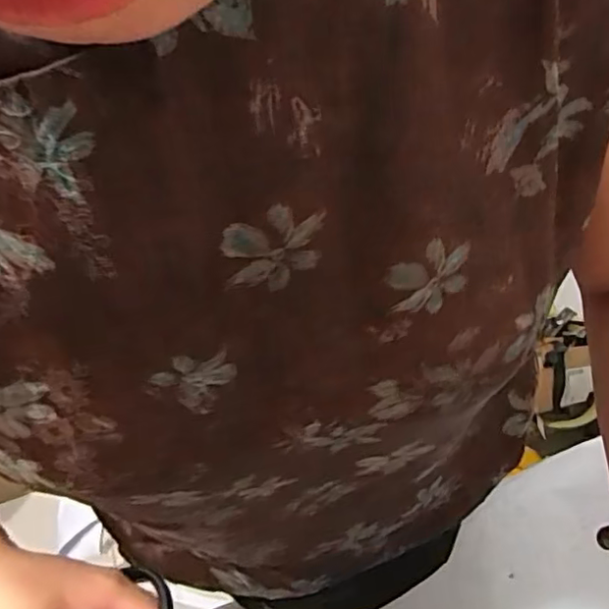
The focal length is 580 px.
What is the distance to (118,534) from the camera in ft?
1.550

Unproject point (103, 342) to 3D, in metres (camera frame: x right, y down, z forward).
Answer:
(-0.067, 0.013, 0.221)

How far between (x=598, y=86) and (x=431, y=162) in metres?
0.076

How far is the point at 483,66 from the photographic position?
0.184 m

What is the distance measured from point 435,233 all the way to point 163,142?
0.313ft

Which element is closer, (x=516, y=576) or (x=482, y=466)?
(x=482, y=466)

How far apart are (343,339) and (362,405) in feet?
0.121

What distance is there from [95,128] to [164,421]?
0.386ft

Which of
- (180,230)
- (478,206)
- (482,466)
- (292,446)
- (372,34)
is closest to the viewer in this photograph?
(372,34)

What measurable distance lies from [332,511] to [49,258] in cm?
22.7

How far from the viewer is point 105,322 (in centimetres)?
21.5

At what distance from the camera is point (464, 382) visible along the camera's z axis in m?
0.245

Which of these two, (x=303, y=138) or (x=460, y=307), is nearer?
(x=303, y=138)

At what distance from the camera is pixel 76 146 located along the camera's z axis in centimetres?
17.0

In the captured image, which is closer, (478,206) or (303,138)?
(303,138)

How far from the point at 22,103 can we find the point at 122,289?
0.061 metres

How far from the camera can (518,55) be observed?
18.5cm

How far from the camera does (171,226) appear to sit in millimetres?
186

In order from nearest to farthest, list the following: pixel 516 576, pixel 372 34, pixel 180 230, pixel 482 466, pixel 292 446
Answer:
pixel 372 34 < pixel 180 230 < pixel 292 446 < pixel 482 466 < pixel 516 576

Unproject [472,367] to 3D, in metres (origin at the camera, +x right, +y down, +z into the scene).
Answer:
(0.073, 0.027, 0.241)

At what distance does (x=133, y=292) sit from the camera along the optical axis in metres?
0.204

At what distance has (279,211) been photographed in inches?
7.62

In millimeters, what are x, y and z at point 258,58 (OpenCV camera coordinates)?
(-11, -67, 162)
